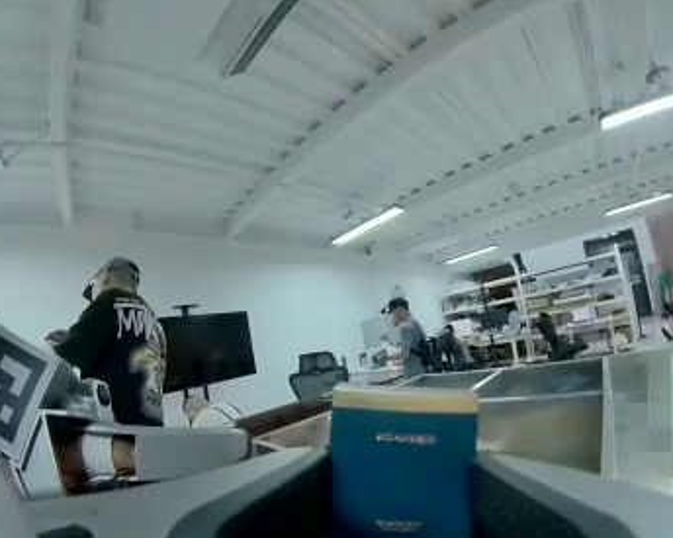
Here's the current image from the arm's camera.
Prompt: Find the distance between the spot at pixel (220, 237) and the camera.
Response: Approximately 373.6 centimetres

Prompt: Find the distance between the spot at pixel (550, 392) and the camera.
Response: Approximately 42.4 centimetres

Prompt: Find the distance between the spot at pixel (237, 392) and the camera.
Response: Approximately 320.9 centimetres

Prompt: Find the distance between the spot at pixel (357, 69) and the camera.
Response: Approximately 179.9 centimetres

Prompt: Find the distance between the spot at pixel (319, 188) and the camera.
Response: Approximately 329.1 centimetres

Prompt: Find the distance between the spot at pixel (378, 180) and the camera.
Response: Approximately 326.2 centimetres

